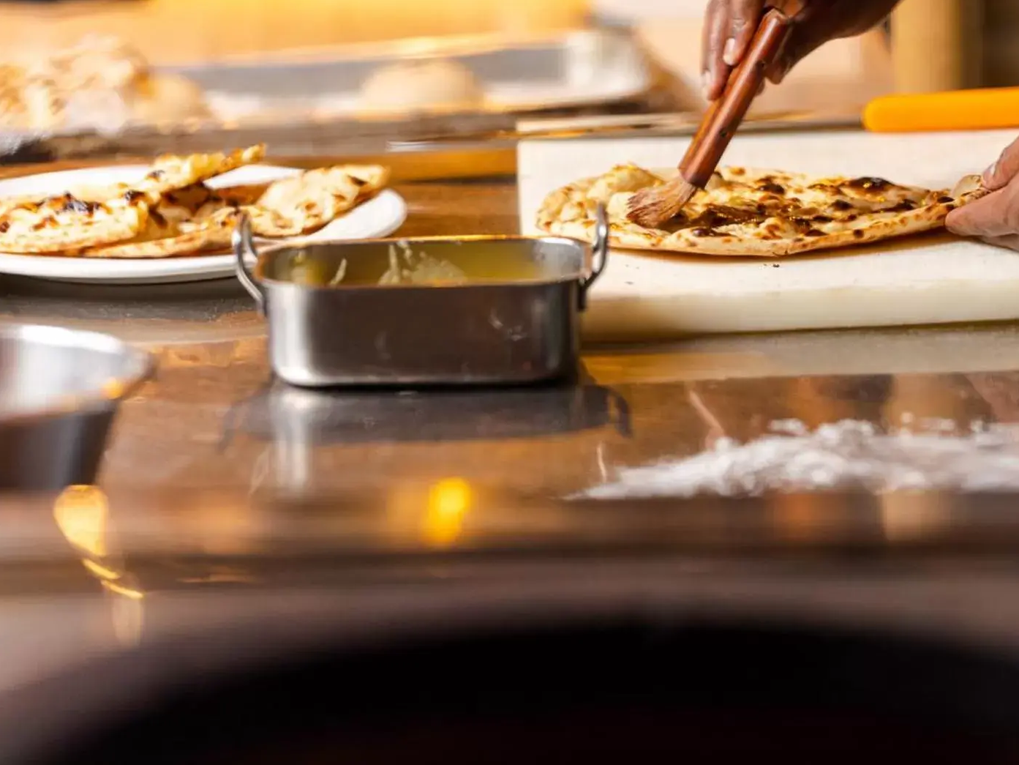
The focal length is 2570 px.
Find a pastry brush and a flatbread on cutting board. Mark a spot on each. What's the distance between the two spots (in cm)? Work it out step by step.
Pastry brush: at (714, 127), depth ≈ 148.7 cm
Flatbread on cutting board: at (756, 209), depth ≈ 150.7 cm
Offset in the image plane ≈ 5.3 cm
Depth offset = 150.7 − 148.7 = 2.0 cm
Total distance = √(offset in the image plane² + depth offset²) = √(5.3² + 2.0²) = 5.7 cm
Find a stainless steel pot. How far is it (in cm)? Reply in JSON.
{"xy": [422, 307], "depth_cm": 122.0}
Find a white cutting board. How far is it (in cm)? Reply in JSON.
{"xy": [832, 274], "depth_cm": 139.3}
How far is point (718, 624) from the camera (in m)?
0.851
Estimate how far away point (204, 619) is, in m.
0.869
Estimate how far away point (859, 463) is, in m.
1.171
